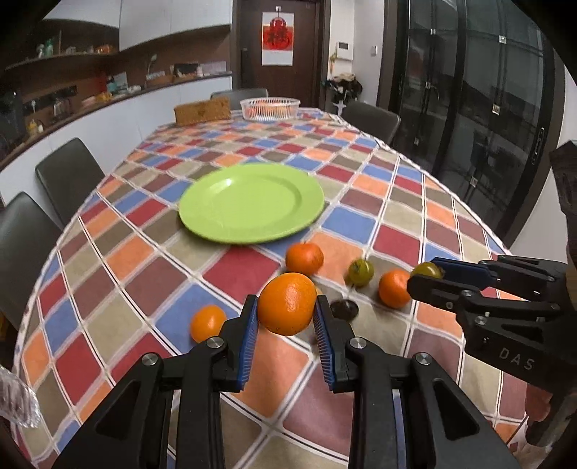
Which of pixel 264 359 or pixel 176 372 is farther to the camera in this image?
pixel 264 359

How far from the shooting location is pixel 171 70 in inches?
53.88

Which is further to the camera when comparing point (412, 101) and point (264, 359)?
point (412, 101)

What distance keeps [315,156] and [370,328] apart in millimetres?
420

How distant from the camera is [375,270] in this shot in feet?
0.808

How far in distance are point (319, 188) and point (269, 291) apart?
0.265m

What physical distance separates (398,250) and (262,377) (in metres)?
0.228

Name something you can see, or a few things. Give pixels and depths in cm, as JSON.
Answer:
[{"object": "chequered cloth", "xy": [390, 202], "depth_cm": 36.0}, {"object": "brown box", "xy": [203, 111], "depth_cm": 78.6}, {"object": "empty green plate", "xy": [251, 201], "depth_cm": 33.4}, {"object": "white basket", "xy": [269, 108], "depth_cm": 75.9}]

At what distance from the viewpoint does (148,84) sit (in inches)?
52.29

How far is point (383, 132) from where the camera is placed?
25.46 inches

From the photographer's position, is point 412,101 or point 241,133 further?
point 412,101

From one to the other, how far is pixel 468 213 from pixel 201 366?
52.5 centimetres

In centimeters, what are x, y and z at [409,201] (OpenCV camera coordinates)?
(23.3, -8.4, 36.9)

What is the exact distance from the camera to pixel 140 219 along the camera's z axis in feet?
1.022

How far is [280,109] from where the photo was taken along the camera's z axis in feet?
2.529

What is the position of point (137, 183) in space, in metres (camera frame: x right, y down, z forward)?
(-0.341, -0.142, 0.410)

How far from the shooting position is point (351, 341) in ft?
0.253

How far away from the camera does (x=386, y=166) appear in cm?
48.4
